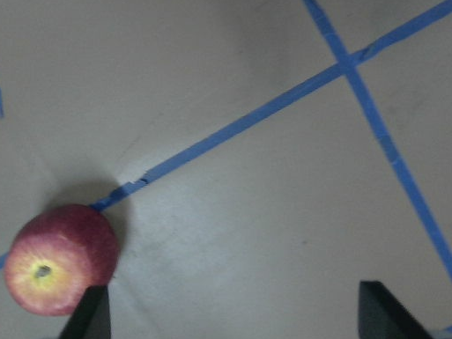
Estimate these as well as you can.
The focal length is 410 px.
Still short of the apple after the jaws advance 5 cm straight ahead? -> Yes.
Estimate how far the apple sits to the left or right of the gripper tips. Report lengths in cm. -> 10.6 to the left
